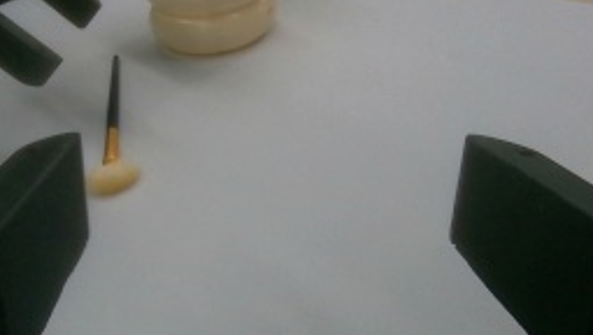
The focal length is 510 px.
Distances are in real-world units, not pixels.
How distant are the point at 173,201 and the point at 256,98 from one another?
0.333ft

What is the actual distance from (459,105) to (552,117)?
0.05 meters

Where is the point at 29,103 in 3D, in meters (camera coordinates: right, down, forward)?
(-0.194, -0.046, 0.342)

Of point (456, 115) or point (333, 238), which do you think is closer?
point (333, 238)

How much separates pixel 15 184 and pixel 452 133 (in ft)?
0.86

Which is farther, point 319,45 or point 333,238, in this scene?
point 319,45

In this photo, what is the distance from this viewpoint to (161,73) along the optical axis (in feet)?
1.20

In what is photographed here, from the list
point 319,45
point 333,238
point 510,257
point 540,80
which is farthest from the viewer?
point 319,45

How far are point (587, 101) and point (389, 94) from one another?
4.33 inches

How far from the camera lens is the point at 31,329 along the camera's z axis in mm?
73

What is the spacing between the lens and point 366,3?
43.6 cm

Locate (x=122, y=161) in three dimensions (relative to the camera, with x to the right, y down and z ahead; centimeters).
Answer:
(-10.0, -0.3, 28.1)

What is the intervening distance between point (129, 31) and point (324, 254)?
0.961 ft

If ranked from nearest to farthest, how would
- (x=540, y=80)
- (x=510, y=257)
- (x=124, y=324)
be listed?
1. (x=510, y=257)
2. (x=124, y=324)
3. (x=540, y=80)

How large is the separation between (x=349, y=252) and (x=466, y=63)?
0.599 ft

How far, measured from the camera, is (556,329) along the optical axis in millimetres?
89

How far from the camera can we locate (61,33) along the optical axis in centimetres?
42.6

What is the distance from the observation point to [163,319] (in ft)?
0.69

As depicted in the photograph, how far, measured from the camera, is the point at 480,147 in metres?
0.10

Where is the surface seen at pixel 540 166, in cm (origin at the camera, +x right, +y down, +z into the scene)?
(4.2, -0.1, 9.6)

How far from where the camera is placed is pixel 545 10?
0.41 m

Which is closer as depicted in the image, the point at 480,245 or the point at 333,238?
the point at 480,245

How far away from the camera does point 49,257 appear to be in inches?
3.10
